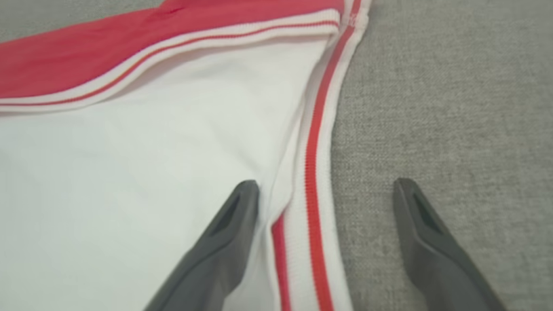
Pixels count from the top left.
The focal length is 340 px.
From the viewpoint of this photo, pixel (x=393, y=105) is 11 centimeters away.
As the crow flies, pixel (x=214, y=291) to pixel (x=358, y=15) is 12 centimeters.
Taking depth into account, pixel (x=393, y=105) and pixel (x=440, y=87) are 2 centimeters apart.
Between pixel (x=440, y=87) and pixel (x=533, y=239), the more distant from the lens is pixel (x=440, y=87).
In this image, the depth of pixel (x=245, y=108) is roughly 12 centimeters.
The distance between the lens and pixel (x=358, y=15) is 14 centimeters.
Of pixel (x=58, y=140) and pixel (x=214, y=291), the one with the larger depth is pixel (x=58, y=140).
